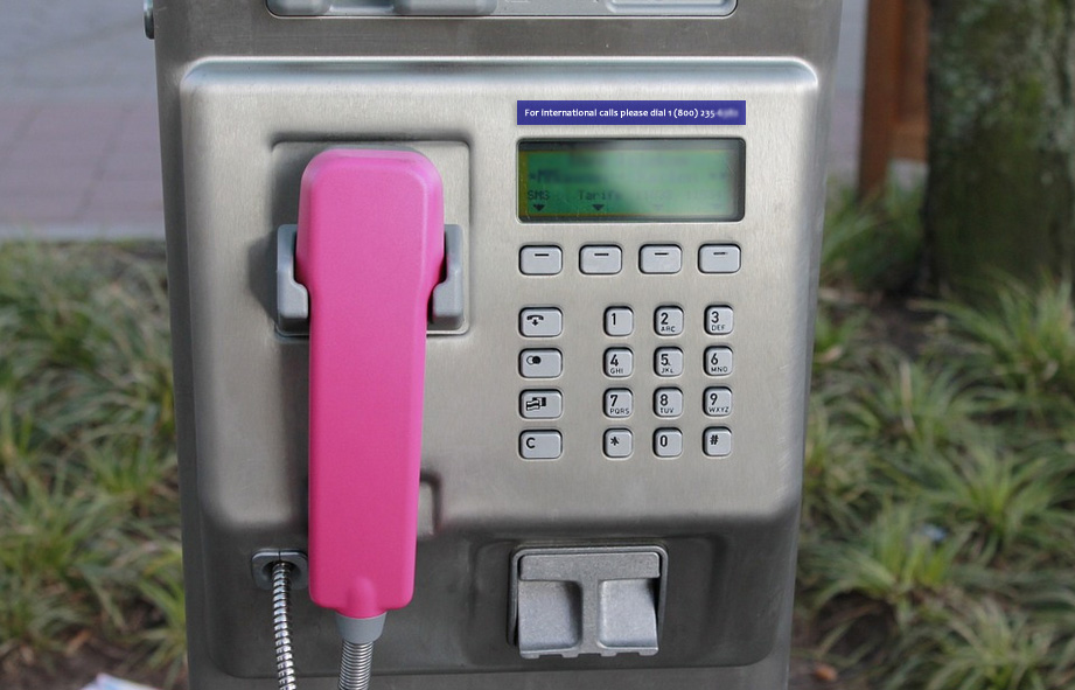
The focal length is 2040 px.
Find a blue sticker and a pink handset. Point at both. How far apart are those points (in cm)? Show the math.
Blue sticker: at (630, 112), depth ≈ 94.6 cm
Pink handset: at (367, 367), depth ≈ 93.3 cm
Difference across the image ≈ 16.9 cm
Depth difference = 94.6 − 93.3 = 1.3 cm
Straight-line distance = √(difference across the image² + depth difference²) = √(16.9² + 1.3²) = 16.9 cm
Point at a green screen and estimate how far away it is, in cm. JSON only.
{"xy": [630, 179], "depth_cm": 96.3}
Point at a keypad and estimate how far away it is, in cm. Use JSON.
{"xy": [621, 350], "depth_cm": 96.9}
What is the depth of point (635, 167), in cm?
96.1
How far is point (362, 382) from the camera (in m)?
0.94
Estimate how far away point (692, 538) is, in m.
1.01
